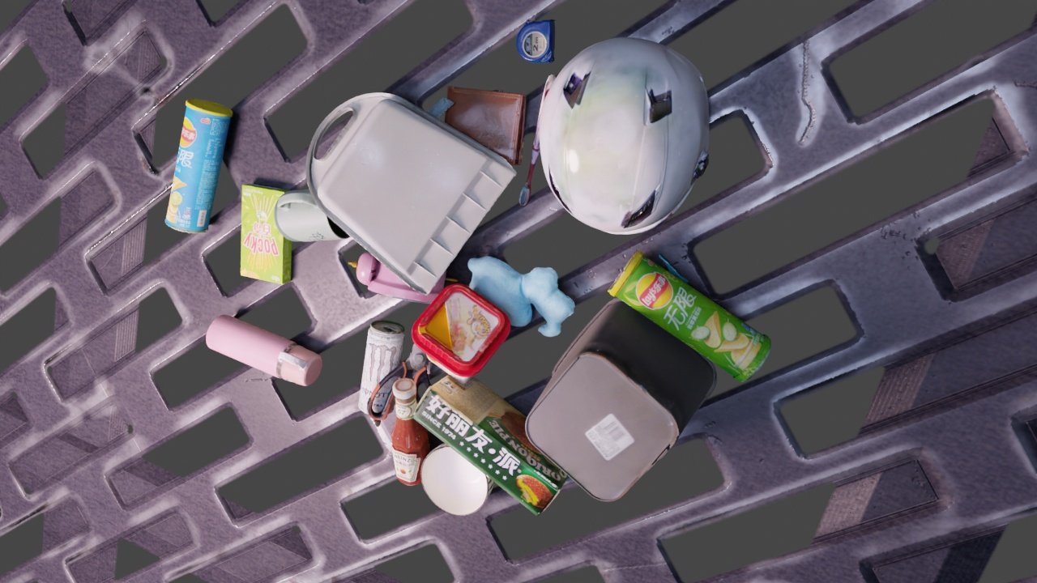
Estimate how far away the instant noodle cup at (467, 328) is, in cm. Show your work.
Edge pixels: (486, 299), (434, 364)
Physical size across the line of sight ~ 12.2 cm
Size in pixels = sqrt((486 - 434)**2 + (364 - 299)**2) = 83 px
Focal length ~ 740 px
Depth = focal length * physical size / size in pixels = 740 * 12.2 / 83 = 108.8 cm
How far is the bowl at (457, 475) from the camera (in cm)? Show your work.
Edge pixels: (424, 460), (481, 507)
Physical size across the line of sight ~ 11.8 cm
Size in pixels = sqrt((481 - 424)**2 + (507 - 460)**2) = 74 px
Depth = focal length * physical size / size in pixels = 740 * 11.8 / 74 = 118.0 cm
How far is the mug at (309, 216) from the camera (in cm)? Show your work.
Edge pixels: (288, 191), (332, 240)
Physical size across the line of sight ~ 10.2 cm
Size in pixels = sqrt((332 - 288)**2 + (240 - 191)**2) = 66 px
Depth = focal length * physical size / size in pixels = 740 * 10.2 / 66 = 114.4 cm
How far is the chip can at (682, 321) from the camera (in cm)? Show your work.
Edge pixels: (623, 268), (764, 362)
Physical size across the line of sight ~ 22.6 cm
Size in pixels = sqrt((764 - 623)**2 + (362 - 268)**2) = 169 px
Depth = focal length * physical size / size in pixels = 740 * 22.6 / 169 = 99.0 cm
